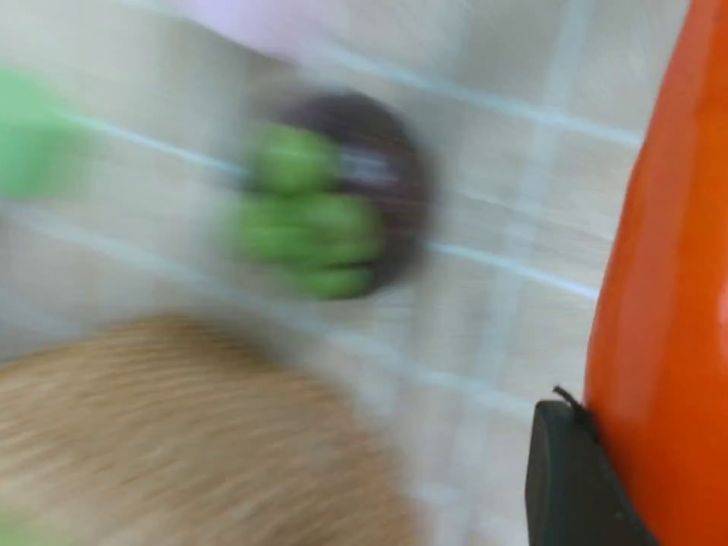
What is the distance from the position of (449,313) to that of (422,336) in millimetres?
16

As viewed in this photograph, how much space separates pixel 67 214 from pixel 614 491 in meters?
0.32

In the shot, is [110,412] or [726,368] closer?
[726,368]

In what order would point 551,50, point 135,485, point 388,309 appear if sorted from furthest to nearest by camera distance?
point 388,309 → point 551,50 → point 135,485

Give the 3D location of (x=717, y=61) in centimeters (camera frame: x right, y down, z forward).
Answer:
(4.5, -2.7, 8.6)

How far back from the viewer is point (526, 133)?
240 mm

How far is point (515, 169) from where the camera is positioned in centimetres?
24.4

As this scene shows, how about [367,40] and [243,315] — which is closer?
[367,40]

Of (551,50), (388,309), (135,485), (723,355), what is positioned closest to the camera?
(723,355)

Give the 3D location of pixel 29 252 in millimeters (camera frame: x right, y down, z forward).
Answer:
(-169, -10, 359)

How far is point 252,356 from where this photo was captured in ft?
1.00

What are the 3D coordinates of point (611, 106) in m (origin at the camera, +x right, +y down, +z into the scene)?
(0.082, -0.055, 0.225)

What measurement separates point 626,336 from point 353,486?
0.552ft

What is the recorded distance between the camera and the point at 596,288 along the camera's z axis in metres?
0.24

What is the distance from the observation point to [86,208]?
341 mm

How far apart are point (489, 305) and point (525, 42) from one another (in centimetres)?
9.5

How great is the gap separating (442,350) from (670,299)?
18.2 cm

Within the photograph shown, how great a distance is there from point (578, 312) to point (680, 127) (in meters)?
0.16

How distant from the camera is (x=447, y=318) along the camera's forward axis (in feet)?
0.88

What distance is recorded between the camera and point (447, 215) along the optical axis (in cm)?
26.0

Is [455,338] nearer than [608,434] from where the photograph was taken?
No

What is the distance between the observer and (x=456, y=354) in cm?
26.9

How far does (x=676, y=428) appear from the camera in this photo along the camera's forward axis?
91 millimetres
